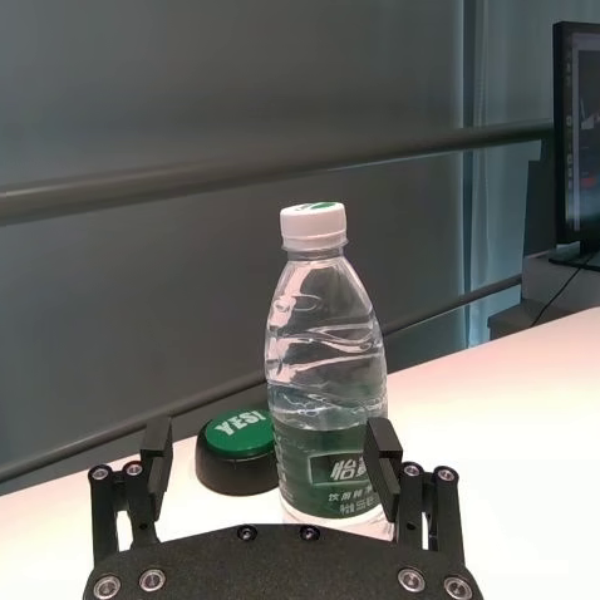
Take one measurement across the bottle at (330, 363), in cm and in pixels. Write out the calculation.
True size ≈ 6.1 cm
Edge pixels: (265, 366), (385, 362)
Apparent size = √((385 − 265)² + (366 − 362)²) = 120 px
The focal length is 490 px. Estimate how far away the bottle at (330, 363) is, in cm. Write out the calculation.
Distance from the camera = focal length × true size ÷ apparent size = 490 × 6.1 ÷ 120 = 24.9 cm
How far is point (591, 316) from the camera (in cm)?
61.9
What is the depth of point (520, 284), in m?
1.168
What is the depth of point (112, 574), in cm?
9.5
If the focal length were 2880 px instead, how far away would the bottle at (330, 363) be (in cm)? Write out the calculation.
Distance from the camera = focal length × true size ÷ apparent size = 2880 × 6.1 ÷ 120 = 146.4 cm
